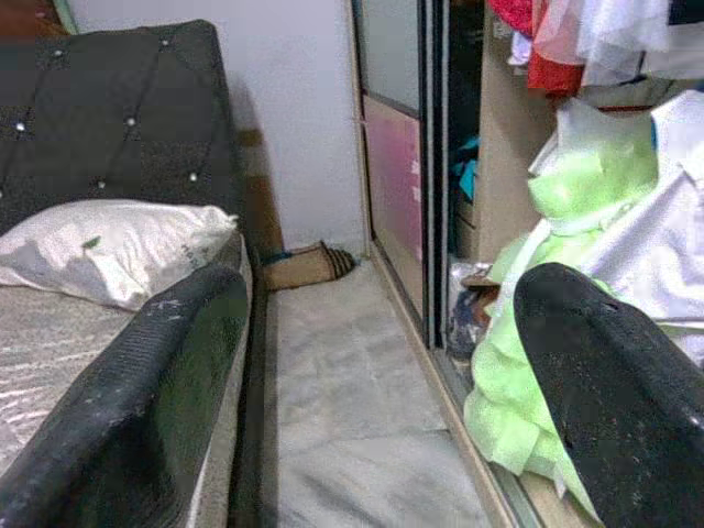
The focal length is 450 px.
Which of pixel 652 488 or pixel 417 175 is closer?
pixel 652 488

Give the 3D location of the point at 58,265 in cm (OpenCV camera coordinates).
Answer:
(-67.7, 0.1, 102.6)

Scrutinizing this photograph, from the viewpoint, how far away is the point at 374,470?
0.97 m

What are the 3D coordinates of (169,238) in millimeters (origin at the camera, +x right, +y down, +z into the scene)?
(-430, -63, 1048)

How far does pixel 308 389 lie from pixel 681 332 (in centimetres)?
89.9

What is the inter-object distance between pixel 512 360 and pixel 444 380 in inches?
14.46

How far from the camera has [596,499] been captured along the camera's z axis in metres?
0.07

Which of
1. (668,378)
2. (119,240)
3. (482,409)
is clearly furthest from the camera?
(119,240)

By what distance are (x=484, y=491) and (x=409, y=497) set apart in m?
0.15

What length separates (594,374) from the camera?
0.07m

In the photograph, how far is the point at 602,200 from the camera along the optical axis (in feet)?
2.16

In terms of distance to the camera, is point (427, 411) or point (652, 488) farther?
point (427, 411)

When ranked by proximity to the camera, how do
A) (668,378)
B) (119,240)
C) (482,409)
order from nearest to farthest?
(668,378) < (482,409) < (119,240)

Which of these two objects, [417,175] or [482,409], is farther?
[417,175]

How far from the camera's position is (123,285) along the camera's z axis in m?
0.94

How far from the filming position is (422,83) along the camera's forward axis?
92.5cm

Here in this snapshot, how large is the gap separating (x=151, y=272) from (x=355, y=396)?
1.934 ft

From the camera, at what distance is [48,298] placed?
42.21 inches

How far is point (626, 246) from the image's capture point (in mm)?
536

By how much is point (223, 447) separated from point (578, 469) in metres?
0.74

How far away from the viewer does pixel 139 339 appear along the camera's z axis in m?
0.07

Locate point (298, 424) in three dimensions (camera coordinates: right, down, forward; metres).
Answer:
(-0.135, 0.389, 1.096)

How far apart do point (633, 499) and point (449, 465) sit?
1.00m
